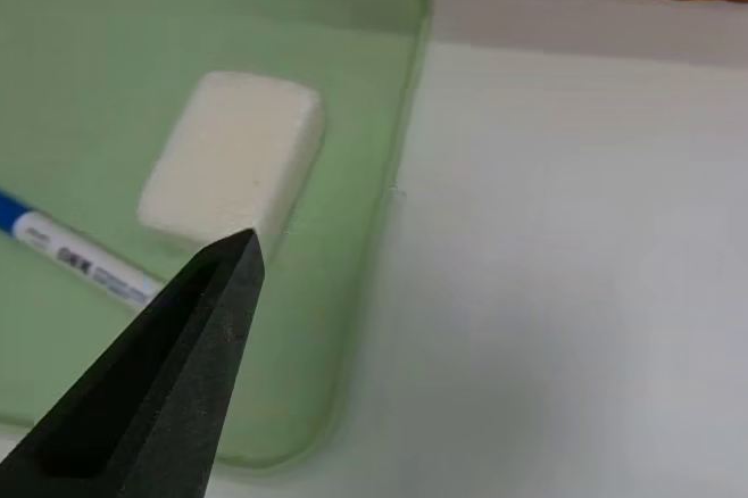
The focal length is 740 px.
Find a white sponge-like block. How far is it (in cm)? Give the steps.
Location: (240, 150)
Endpoints: (172, 133), (300, 188)
Size in pixels = √((300 - 172)² + (188 - 133)²) = 139 px
True size ≈ 6.3 cm
Depth = focal length · true size / size in pixels = 740 · 6.3 / 139 = 33.5 cm
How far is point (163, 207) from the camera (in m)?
0.320
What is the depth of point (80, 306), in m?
0.335
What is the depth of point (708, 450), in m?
0.295
